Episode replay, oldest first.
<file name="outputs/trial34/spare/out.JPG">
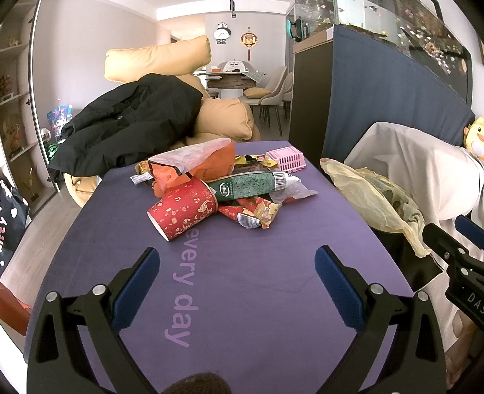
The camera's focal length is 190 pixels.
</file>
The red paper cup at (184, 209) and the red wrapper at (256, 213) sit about 101 millimetres from each other.
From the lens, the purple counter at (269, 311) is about 173 millimetres away.
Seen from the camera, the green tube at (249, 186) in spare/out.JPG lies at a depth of 291 millimetres.
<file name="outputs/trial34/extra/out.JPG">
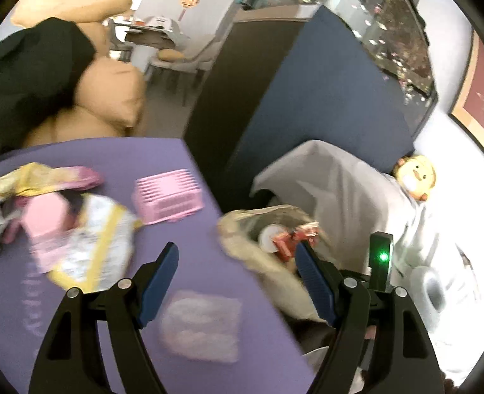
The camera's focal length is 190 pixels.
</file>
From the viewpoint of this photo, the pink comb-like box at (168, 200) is 217 millimetres away.
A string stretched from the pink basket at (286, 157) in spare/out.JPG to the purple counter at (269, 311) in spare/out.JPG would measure 303 millimetres.
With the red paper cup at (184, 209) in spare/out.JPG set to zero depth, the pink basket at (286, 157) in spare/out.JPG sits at 150 millimetres.
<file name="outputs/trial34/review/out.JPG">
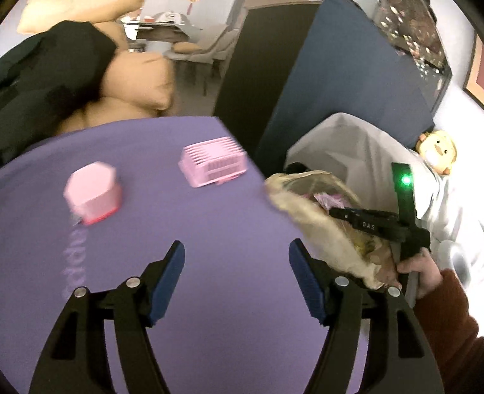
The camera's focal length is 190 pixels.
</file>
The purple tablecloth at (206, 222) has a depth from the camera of 215 millimetres.
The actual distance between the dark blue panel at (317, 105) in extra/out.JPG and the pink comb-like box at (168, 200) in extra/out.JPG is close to 359 millimetres.
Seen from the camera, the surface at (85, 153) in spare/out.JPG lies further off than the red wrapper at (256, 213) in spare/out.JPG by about 157 millimetres.
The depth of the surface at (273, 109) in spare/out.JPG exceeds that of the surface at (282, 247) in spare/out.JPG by 2603 millimetres.
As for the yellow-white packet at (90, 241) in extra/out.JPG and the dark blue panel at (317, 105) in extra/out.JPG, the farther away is the dark blue panel.
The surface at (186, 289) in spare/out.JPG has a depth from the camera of 195 millimetres.
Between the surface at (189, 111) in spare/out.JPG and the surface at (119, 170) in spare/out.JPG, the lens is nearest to the surface at (119, 170) in spare/out.JPG.
